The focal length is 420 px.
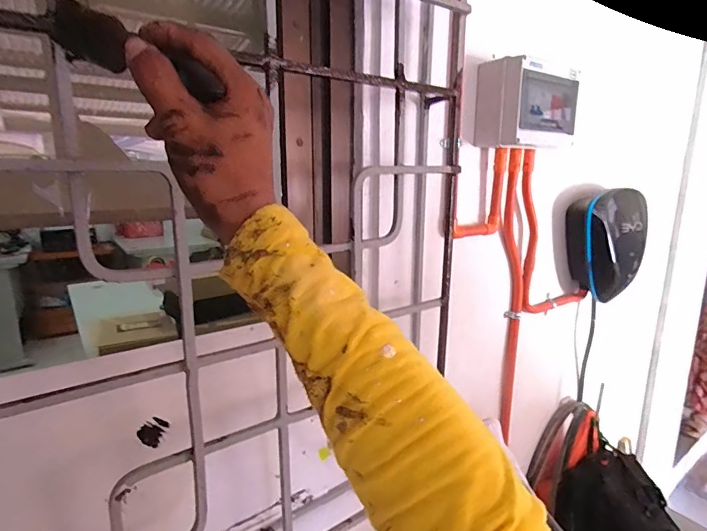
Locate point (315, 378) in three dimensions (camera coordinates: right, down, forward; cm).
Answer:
(-2.2, 6.6, 24.2)

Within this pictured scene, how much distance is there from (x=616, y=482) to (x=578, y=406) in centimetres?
21.5

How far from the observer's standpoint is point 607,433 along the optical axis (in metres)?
1.70

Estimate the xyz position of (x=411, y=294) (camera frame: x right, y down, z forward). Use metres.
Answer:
(0.110, 0.055, 0.787)

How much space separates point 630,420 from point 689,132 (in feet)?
3.87

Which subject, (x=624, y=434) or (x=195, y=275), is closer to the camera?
(x=195, y=275)

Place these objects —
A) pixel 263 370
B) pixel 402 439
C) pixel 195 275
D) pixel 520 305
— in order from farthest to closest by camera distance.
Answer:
pixel 520 305 → pixel 263 370 → pixel 195 275 → pixel 402 439

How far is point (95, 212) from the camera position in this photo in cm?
64.0

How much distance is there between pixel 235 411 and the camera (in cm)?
63.7

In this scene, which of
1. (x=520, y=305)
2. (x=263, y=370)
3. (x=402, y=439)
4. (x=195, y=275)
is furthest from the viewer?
(x=520, y=305)

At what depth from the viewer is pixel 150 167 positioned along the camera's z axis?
16.35 inches

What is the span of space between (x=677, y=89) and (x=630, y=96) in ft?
0.50

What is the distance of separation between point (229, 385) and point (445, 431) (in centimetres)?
47.3

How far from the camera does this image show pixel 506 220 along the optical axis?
0.93 metres

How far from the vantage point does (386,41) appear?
0.68 m

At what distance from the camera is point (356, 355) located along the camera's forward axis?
231 mm

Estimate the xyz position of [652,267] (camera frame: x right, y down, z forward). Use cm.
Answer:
(120.9, 0.8, 168.3)

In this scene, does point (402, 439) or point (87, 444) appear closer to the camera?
point (402, 439)

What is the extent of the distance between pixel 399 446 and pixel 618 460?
51.36 inches

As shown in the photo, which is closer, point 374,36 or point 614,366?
point 374,36

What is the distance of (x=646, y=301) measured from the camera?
171.0cm

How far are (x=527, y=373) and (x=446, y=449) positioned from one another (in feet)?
3.45

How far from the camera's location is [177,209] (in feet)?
1.40
